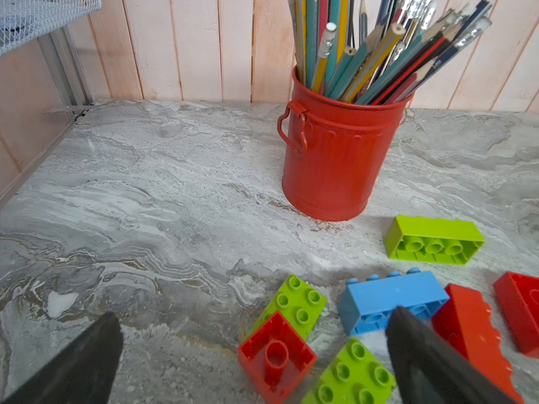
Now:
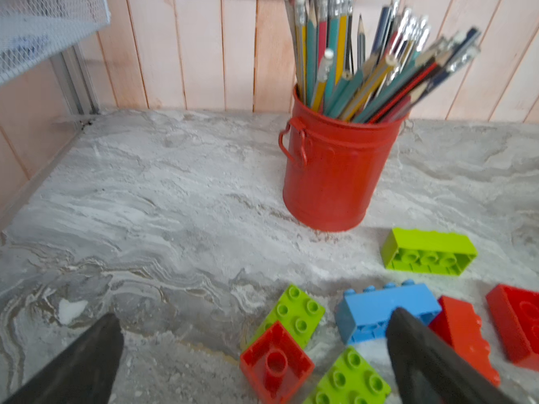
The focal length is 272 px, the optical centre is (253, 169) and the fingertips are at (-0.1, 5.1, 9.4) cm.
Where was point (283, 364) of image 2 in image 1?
[284, 356]
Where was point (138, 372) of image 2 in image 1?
[130, 366]
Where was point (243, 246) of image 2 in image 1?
[241, 236]
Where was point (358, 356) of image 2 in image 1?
[363, 347]
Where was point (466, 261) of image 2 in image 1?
[472, 249]
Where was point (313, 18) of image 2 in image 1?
out of view
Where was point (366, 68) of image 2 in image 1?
[370, 41]
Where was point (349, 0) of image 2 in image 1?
out of view
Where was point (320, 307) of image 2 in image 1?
[322, 297]
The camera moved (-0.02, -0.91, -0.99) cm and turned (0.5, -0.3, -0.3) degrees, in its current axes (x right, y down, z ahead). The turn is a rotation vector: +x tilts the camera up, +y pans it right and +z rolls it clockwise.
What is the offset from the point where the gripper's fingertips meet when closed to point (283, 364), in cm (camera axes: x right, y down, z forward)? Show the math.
In image 1: (284, 356)
Lens distortion: small
Corrected for the turn = (284, 356) rotated by (-0.5, 0.3, 0.3) degrees = (285, 360)
Parallax in y = 360 - 364 = -4 px, too small to triangulate
Estimated depth ≈ 16.2 cm
Right of the camera ≈ 1.8 cm
Down from the camera ≈ 10.9 cm
From the fingertips = (right, down, depth) - fingertips = (1.8, 10.9, 16.2) - (-0.1, 5.1, 9.4) = (1.9, 5.8, 6.8) cm
Is that point where the fingertips would close? no
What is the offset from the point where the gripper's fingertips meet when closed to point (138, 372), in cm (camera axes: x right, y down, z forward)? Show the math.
In image 1: (130, 366)
Lens distortion: small
Corrected for the turn = (130, 366) rotated by (-0.5, 0.3, 0.3) degrees = (130, 369)
Parallax in x = 130 - 138 = -8 px, too small to triangulate
Estimated depth ≈ 18.1 cm
Right of the camera ≈ -7.7 cm
Down from the camera ≈ 12.6 cm
From the fingertips = (right, down, depth) - fingertips = (-7.7, 12.6, 18.1) - (-0.1, 5.1, 9.4) = (-7.6, 7.5, 8.7) cm
Is that point where the fingertips would close? no
